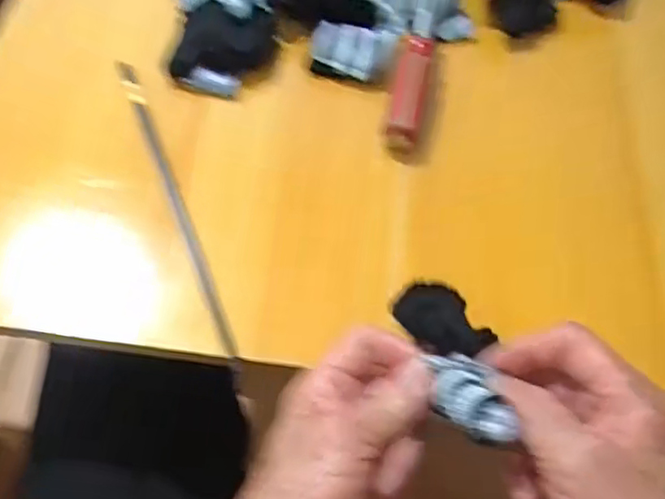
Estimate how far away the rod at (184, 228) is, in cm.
37.9
